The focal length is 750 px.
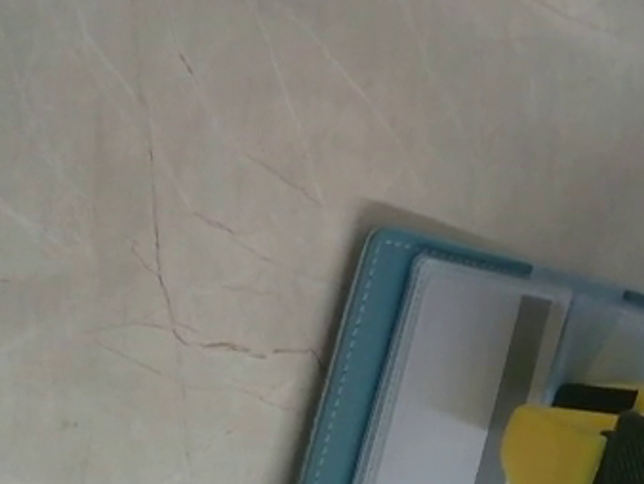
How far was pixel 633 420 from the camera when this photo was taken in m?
0.092

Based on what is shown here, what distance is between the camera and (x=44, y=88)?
0.470 feet

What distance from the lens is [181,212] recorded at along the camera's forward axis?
0.535 feet

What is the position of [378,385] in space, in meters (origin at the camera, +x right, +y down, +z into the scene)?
(0.014, 0.035, 0.191)

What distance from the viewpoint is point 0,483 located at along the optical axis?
156 mm

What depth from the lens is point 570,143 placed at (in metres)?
0.217

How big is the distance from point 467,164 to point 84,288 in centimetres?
10.3

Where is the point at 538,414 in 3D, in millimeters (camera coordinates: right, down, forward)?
(52, 41, 189)

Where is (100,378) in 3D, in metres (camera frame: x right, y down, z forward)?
(-0.048, 0.029, 0.162)

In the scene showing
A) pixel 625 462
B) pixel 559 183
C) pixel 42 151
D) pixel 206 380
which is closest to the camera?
pixel 625 462

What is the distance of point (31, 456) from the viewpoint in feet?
0.518

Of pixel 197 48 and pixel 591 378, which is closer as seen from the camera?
pixel 197 48

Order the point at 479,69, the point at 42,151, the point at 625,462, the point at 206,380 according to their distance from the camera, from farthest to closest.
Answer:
the point at 479,69 > the point at 206,380 > the point at 42,151 > the point at 625,462

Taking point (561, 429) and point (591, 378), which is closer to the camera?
point (561, 429)

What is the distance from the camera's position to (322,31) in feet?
0.561

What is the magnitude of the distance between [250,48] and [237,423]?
88 mm

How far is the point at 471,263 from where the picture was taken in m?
0.198

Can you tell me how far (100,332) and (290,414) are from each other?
0.176ft

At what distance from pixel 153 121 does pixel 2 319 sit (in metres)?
0.051

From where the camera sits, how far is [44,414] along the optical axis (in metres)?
0.157

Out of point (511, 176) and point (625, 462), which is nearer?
point (625, 462)

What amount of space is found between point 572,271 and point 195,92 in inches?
5.07

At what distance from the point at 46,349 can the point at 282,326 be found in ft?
0.180
